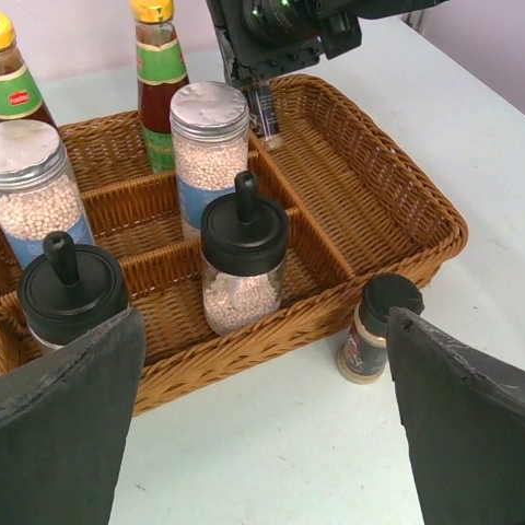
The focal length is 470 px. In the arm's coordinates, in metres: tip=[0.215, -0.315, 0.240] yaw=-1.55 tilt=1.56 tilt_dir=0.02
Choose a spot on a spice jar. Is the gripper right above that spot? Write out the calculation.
Spice jar: at (18, 158)
Going straight down, the gripper lands at: (240, 496)
Error right in the picture ~ -0.151 m
Error up in the picture ~ 0.157 m
Picture right, in the arm's axes = (cos(yaw), sin(yaw)) = (cos(-1.55), sin(-1.55)) = (0.021, -1.000)
Picture up, in the arm's axes = (-sin(yaw), cos(yaw)) = (1.000, 0.021)
Move = error right * picture right + error up * picture up = -0.151 * (0.021, -1.000) + 0.157 * (1.000, 0.021) = (0.154, 0.154) m
New position = tip + move = (0.215, -0.315) + (0.154, 0.154) = (0.369, -0.161) m
Distance to move = sqrt(0.154**2 + 0.154**2) = 0.218 m
Lined up (within 0.02 m)? 0.218 >= 0.02, so no
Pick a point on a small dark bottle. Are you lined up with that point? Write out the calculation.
Small dark bottle: at (388, 292)
Going straight down, the gripper lands at: (240, 496)
Error right in the picture ~ 0.092 m
Error up in the picture ~ 0.103 m
Picture right, in the arm's axes = (cos(yaw), sin(yaw)) = (cos(-1.55), sin(-1.55)) = (0.021, -1.000)
Picture up, in the arm's axes = (-sin(yaw), cos(yaw)) = (1.000, 0.021)
Move = error right * picture right + error up * picture up = 0.092 * (0.021, -1.000) + 0.103 * (1.000, 0.021) = (0.105, -0.090) m
New position = tip + move = (0.215, -0.315) + (0.105, -0.090) = (0.320, -0.405) m
Distance to move = sqrt(0.105**2 + (-0.090)**2) = 0.138 m
Lined up (within 0.02 m)? 0.138 >= 0.02, so no
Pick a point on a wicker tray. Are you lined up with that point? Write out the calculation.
Wicker tray: at (375, 223)
Going straight down, the gripper lands at: (240, 496)
Error right in the picture ~ 0.129 m
Error up in the picture ~ 0.255 m
Picture right, in the arm's axes = (cos(yaw), sin(yaw)) = (cos(-1.55), sin(-1.55)) = (0.021, -1.000)
Picture up, in the arm's axes = (-sin(yaw), cos(yaw)) = (1.000, 0.021)
Move = error right * picture right + error up * picture up = 0.129 * (0.021, -1.000) + 0.255 * (1.000, 0.021) = (0.258, -0.124) m
New position = tip + move = (0.215, -0.315) + (0.258, -0.124) = (0.473, -0.439) m
Distance to move = sqrt(0.258**2 + (-0.124)**2) = 0.286 m
Lined up (within 0.02 m)? 0.286 >= 0.02, so no
